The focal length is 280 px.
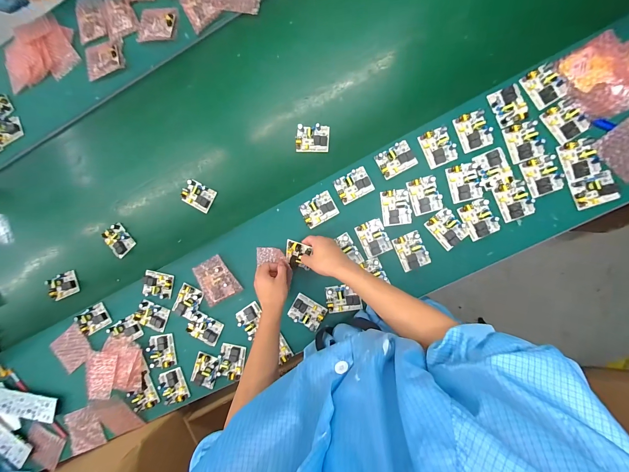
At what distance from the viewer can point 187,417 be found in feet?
2.497

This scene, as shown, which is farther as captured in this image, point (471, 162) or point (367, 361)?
point (471, 162)

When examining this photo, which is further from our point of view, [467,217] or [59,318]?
[59,318]

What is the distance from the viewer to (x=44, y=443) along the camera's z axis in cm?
82.3

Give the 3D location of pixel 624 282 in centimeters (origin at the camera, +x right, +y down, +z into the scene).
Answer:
(140.8, 21.1, 128.3)

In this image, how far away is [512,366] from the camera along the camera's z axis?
0.907 feet

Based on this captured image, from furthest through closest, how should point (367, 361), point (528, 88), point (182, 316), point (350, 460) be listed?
1. point (182, 316)
2. point (528, 88)
3. point (367, 361)
4. point (350, 460)

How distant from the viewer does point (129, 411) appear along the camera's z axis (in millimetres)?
754

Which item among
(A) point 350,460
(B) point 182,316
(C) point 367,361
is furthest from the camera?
(B) point 182,316

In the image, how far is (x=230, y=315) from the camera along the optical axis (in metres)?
0.733

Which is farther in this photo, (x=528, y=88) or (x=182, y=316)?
(x=182, y=316)

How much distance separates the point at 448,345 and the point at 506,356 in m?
0.078

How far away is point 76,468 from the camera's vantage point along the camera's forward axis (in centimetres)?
76.3

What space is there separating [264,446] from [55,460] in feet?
3.169

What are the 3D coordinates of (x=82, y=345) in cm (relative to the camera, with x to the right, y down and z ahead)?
(-65.6, 30.9, 79.9)

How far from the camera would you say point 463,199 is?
633 millimetres

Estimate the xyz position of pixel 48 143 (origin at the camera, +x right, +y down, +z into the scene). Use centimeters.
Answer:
(-81.7, -28.6, 86.9)

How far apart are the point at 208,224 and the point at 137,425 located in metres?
0.570

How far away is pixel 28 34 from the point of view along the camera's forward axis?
79.9 cm

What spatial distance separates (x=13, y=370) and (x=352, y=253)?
1063mm

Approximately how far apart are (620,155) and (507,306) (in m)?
0.938

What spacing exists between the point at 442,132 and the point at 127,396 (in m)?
1.032

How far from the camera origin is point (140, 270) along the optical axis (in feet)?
2.628
